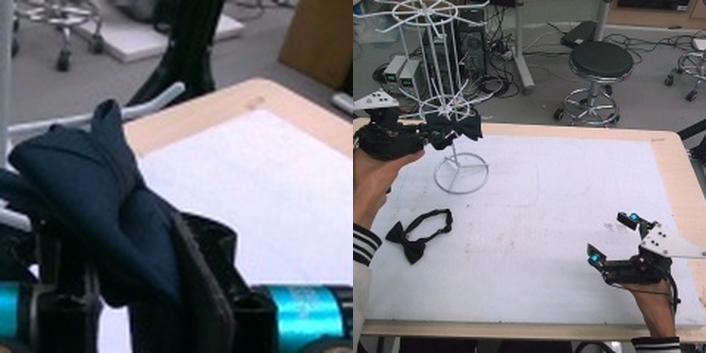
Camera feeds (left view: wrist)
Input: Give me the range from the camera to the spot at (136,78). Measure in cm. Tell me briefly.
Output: The z-distance from the camera to the spot at (136,78) is 216.6 cm.
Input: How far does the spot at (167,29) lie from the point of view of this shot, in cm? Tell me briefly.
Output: Looking through the camera, the spot at (167,29) is about 243.4 cm away.
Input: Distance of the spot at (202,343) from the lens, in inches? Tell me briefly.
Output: The spot at (202,343) has a depth from the camera of 3.5 in.
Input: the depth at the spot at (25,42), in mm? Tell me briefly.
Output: The camera is separated from the spot at (25,42) by 2192 mm.
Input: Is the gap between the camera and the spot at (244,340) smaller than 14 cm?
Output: yes
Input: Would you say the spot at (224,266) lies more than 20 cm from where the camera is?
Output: no
